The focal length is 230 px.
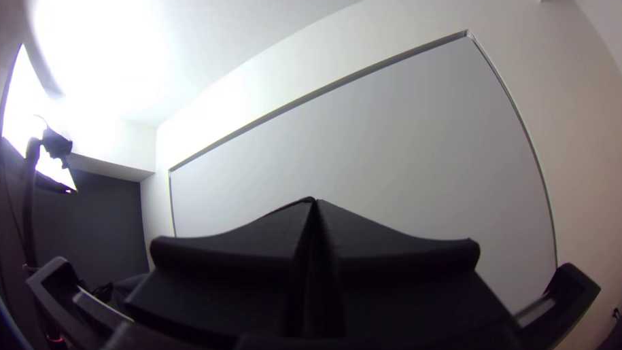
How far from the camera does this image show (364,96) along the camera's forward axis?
86.2 centimetres

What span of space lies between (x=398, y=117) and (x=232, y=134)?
79.4 cm

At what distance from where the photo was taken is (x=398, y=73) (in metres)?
0.809

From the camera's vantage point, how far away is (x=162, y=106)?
1352mm

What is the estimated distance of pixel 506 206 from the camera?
596 mm

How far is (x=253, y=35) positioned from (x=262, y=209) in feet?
2.782

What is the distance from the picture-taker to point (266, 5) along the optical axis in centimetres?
84.2

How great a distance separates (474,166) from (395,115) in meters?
0.351

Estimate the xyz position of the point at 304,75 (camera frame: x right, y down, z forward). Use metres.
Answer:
(-0.029, -0.439, 0.971)

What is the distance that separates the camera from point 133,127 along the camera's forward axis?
1445mm

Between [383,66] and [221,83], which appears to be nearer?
[383,66]

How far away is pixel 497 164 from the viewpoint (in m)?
0.624

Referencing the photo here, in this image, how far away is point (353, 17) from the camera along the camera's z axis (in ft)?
2.936

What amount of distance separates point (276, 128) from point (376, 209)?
553mm

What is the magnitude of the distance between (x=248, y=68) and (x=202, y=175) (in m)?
0.647

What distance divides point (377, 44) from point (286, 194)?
0.736 meters

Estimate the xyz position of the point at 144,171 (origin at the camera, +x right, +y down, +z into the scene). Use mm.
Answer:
(-1298, 18, 1489)

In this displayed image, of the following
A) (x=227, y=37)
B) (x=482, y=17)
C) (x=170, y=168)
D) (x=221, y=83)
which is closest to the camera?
(x=482, y=17)

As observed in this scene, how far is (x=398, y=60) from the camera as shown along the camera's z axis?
0.804m

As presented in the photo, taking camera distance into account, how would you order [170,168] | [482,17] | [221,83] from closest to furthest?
1. [482,17]
2. [221,83]
3. [170,168]

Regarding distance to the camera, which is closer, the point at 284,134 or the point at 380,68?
the point at 380,68

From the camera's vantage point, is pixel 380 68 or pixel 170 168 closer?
pixel 380 68

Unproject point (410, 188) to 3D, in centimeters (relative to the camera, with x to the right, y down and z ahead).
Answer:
(34.2, 5.4, 76.0)
